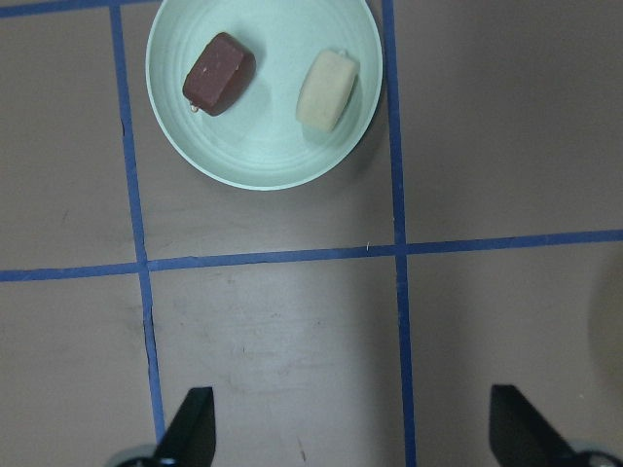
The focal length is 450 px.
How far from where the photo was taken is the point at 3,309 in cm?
44.1

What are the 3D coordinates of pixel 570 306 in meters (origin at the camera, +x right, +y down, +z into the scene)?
(0.233, 0.068, 0.411)

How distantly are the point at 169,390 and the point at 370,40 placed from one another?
0.374m

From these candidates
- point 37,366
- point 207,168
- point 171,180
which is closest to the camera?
point 207,168

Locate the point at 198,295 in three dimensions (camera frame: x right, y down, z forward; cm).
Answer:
(-11.2, 6.0, 42.9)

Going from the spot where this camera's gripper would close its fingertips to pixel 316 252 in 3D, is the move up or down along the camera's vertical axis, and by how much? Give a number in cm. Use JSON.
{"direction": "up", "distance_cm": 4.0}

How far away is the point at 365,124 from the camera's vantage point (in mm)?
379

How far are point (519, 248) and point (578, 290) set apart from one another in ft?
0.219

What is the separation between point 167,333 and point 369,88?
0.295 meters

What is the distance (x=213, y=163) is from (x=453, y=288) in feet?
0.805

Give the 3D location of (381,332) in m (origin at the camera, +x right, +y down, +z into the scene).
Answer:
(0.061, 0.094, 0.424)

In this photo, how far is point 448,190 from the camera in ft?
1.332

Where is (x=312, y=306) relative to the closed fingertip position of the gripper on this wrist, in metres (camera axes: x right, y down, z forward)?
(-0.014, 0.012, 0.264)

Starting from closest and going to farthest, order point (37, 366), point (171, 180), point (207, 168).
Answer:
point (207, 168) → point (171, 180) → point (37, 366)

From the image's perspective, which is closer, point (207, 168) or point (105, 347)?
point (207, 168)

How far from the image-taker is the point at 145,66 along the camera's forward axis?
38.1 centimetres

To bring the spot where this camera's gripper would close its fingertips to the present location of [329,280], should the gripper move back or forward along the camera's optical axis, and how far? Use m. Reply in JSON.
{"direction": "forward", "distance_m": 0.260}

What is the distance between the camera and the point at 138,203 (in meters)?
0.423

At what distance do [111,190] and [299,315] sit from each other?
0.213 m

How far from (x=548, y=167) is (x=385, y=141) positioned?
14.6 centimetres

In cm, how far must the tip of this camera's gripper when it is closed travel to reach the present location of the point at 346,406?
29.4

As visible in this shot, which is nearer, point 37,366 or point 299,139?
point 299,139

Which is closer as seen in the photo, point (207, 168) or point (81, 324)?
point (207, 168)

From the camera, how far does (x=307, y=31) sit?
0.396 m

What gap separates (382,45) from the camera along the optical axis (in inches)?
15.63

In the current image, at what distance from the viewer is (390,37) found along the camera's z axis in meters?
0.395

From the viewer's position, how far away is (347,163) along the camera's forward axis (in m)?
0.409
